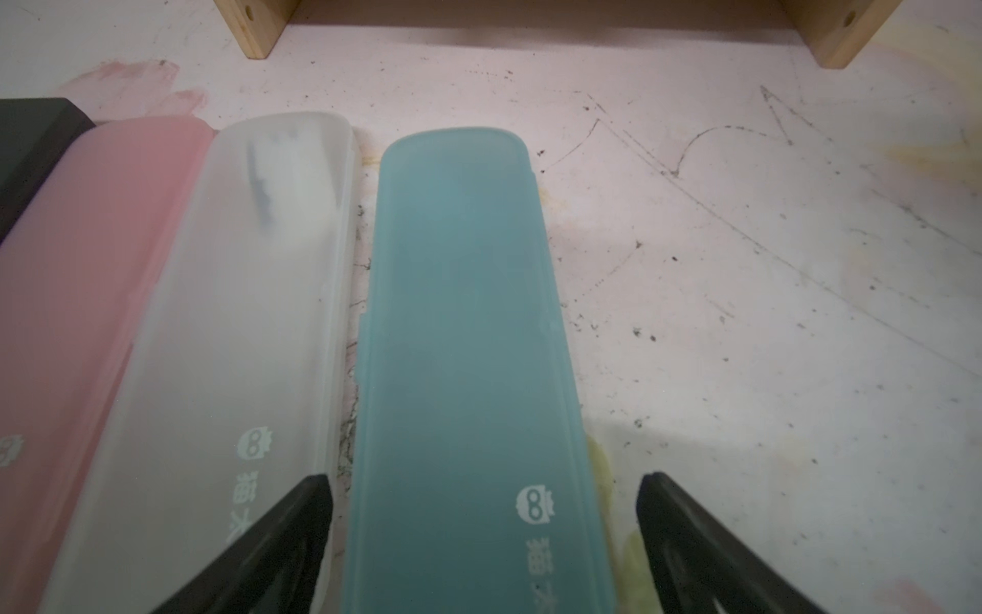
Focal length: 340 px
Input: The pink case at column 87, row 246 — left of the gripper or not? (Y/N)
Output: Y.
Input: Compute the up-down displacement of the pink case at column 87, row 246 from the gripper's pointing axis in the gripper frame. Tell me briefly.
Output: 1.5 inches up in the wrist view.
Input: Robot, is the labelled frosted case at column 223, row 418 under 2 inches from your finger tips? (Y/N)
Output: N.
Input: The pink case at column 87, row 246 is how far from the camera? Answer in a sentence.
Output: I'd estimate 5.9 inches.
